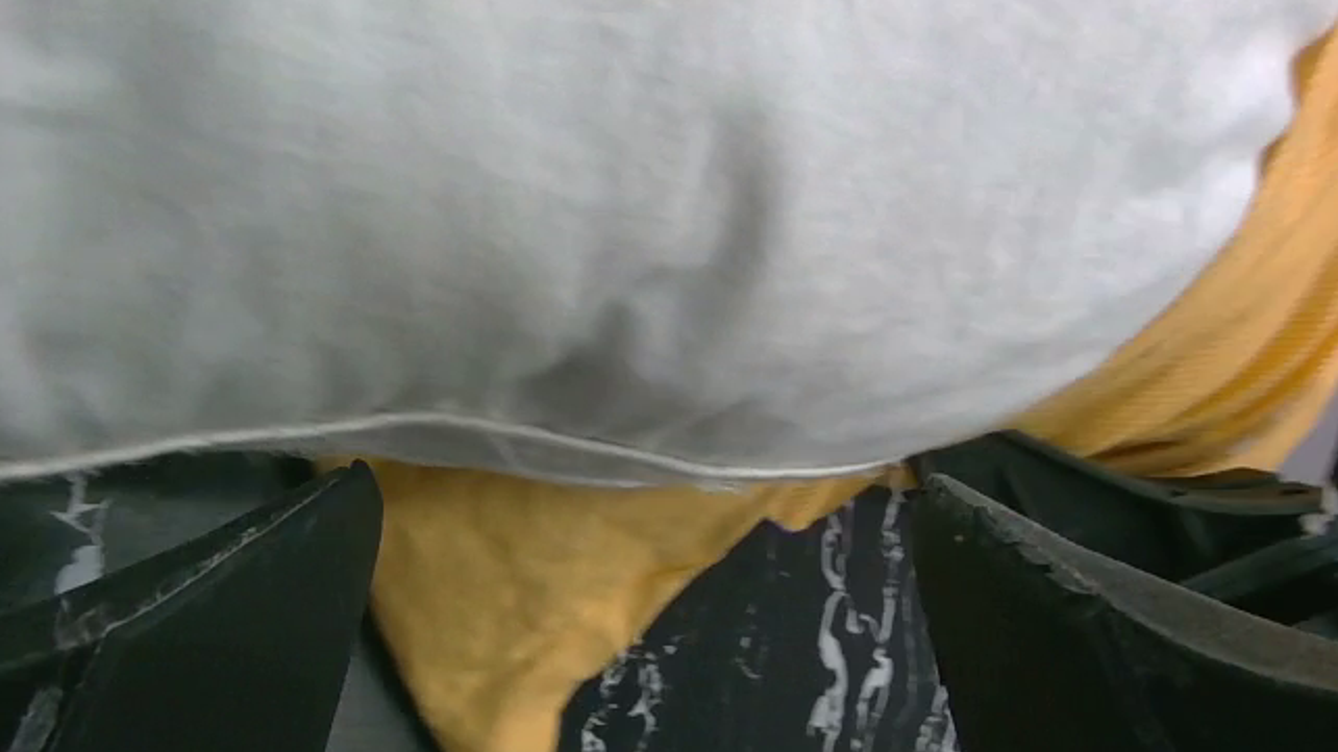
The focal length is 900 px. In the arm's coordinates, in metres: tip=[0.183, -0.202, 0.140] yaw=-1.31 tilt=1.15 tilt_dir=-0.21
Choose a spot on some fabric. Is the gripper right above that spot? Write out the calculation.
Fabric: pixel (528, 578)
Where the gripper would land: (296, 479)
Gap right in the image ≈ 0.052 m
Gap up in the image ≈ -0.026 m
Image right, in the arm's axes = (cos(yaw), sin(yaw)) = (cos(-1.31), sin(-1.31)) = (0.258, -0.966)
Image up, in the arm's axes = (-sin(yaw), cos(yaw)) = (0.966, 0.258)
Move = gap right × image right + gap up × image up = 0.052 × (0.258, -0.966) + (-0.026) × (0.966, 0.258) = (-0.012, -0.057) m
Goal = tip + move = (0.183, -0.202) + (-0.012, -0.057) = (0.171, -0.259) m
Length of the move = √((-0.012)² + (-0.057)²) = 0.058 m
Lined up (within 0.02 m)? 0.058 ≥ 0.02, so no
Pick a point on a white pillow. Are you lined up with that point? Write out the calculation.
White pillow: pixel (565, 180)
Where the gripper would land: (296, 479)
Gap right in the image ≈ -0.035 m (measured in the arm's xy plane; from this camera angle, the point appears right of the landing spot)
Gap up in the image ≈ 0.041 m
Image right, in the arm's axes = (cos(yaw), sin(yaw)) = (cos(-1.31), sin(-1.31)) = (0.258, -0.966)
Image up, in the arm's axes = (-sin(yaw), cos(yaw)) = (0.966, 0.258)
Move = gap right × image right + gap up × image up = -0.035 × (0.258, -0.966) + 0.041 × (0.966, 0.258) = (0.031, 0.044) m
Goal = tip + move = (0.183, -0.202) + (0.031, 0.044) = (0.214, -0.158) m
Length of the move = √(0.031² + 0.044²) = 0.054 m
Lined up (within 0.02 m)? 0.054 ≥ 0.02, so no
